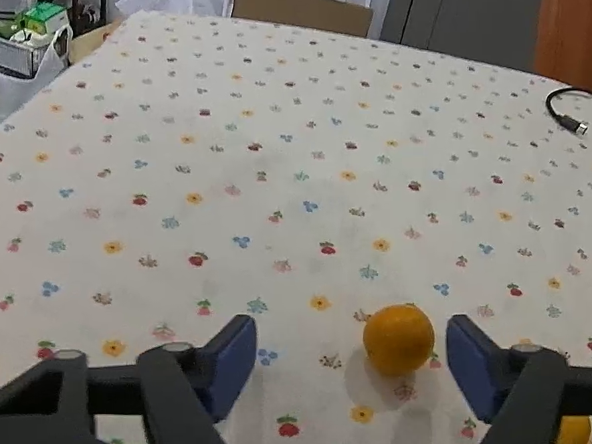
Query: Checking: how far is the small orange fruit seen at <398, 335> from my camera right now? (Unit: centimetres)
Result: 16.6
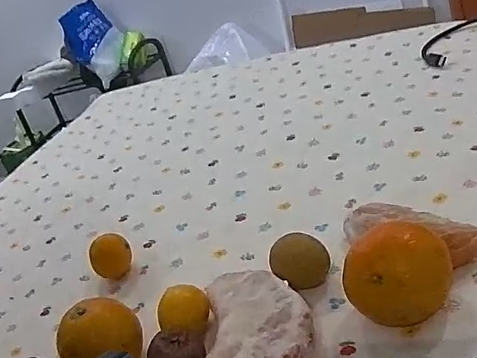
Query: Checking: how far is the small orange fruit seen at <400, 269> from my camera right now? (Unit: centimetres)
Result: 20.7
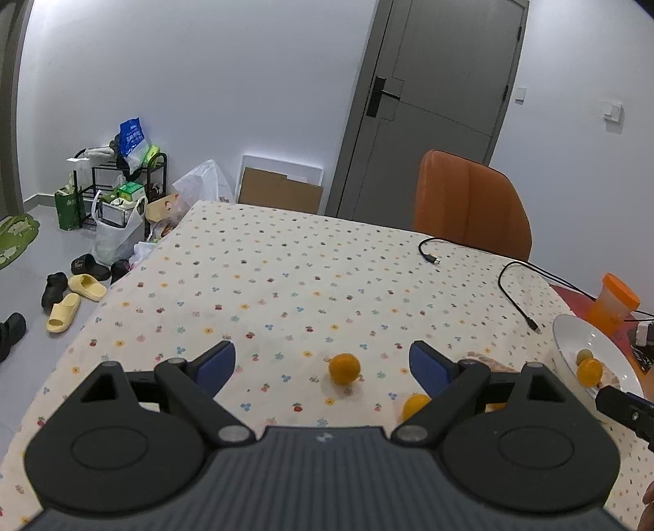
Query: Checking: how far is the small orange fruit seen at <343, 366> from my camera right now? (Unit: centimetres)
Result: 22.9
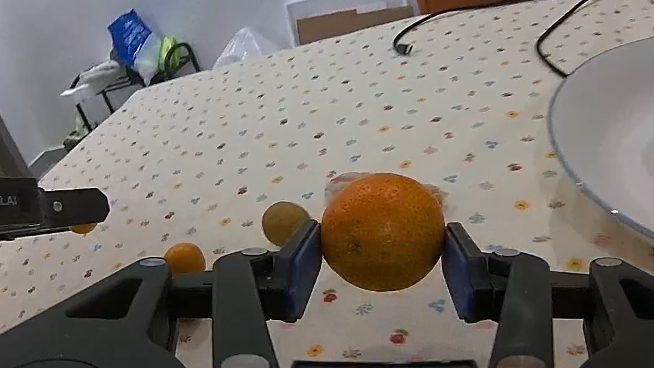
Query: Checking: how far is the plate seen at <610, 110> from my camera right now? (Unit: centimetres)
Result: 25.2
